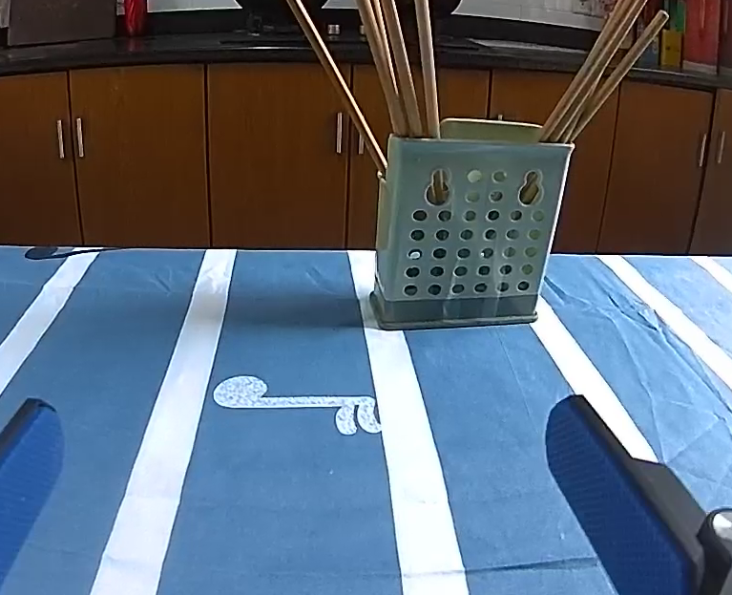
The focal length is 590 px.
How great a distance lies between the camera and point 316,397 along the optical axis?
347 mm

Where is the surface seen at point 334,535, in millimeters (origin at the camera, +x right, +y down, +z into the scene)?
(-13, 109, 254)

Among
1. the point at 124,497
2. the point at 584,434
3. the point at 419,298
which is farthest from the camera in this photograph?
the point at 419,298

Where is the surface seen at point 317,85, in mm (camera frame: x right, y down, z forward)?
(-118, -532, 1408)

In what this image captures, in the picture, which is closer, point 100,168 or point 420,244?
point 420,244

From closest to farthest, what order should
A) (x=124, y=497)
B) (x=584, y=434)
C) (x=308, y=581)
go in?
1. (x=584, y=434)
2. (x=308, y=581)
3. (x=124, y=497)

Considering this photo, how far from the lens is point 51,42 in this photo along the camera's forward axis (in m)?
1.648

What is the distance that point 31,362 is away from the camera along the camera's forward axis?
345 millimetres

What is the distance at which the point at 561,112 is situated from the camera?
0.361 metres

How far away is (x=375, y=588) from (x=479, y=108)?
4.700 ft

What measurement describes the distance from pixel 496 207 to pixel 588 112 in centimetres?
9.3

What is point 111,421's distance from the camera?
0.307 m

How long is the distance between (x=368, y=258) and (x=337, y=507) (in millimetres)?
299

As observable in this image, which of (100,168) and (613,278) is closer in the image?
(613,278)

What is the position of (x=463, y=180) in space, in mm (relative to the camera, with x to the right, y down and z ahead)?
(65, -76, 378)

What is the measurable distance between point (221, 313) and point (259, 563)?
228mm

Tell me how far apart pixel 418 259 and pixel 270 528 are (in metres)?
0.217

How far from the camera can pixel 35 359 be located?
35.0 cm

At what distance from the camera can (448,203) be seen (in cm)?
38.5

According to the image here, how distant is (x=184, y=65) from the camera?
1338mm

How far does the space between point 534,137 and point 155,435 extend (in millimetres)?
333

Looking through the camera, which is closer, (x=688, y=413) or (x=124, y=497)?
(x=124, y=497)

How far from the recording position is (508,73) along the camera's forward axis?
1447 mm
